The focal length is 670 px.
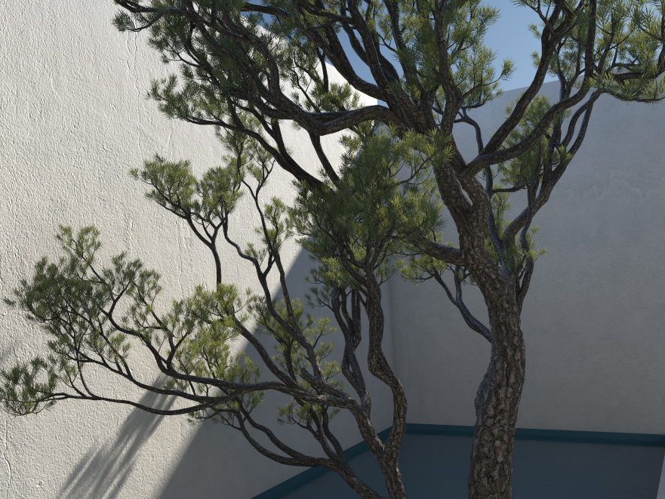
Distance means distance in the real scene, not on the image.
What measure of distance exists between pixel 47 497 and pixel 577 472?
3196 mm

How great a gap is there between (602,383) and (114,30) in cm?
421

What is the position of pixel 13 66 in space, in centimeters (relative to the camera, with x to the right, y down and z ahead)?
(-133, -76, 279)

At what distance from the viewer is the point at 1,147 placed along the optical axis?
8.85 ft

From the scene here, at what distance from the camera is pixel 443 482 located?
166 inches

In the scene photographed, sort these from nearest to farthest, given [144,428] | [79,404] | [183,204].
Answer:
[183,204]
[79,404]
[144,428]

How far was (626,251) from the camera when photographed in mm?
5104

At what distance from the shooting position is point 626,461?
4445 mm

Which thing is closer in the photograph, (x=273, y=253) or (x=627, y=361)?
(x=273, y=253)

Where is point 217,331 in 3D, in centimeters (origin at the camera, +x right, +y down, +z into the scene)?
(-40, 29, 232)

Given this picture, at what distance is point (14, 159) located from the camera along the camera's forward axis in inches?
108

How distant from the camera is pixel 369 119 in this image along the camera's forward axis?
2328mm

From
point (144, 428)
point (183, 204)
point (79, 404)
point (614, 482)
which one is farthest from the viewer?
point (614, 482)

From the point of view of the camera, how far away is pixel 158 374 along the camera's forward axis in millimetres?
3347

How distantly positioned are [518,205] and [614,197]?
707 millimetres

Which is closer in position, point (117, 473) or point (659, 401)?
point (117, 473)

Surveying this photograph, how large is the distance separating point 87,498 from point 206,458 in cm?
83

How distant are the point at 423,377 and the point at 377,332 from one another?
3524 millimetres

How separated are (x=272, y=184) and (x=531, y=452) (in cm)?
268

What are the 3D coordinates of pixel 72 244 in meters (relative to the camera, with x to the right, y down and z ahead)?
(-1.05, -0.02, 2.68)

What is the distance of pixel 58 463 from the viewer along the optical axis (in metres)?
2.77

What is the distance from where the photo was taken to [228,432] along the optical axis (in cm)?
380

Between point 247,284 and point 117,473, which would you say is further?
point 247,284
